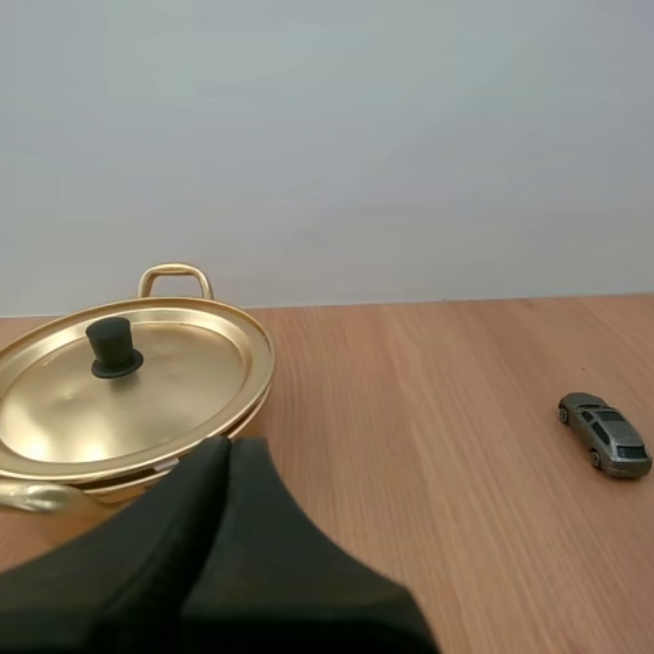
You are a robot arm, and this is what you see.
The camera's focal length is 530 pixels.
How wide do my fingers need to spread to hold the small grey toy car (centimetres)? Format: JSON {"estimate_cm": 2.6}
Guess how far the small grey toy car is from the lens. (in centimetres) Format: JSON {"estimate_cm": 29.1}
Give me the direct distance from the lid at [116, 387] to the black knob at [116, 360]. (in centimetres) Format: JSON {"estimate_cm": 1.6}
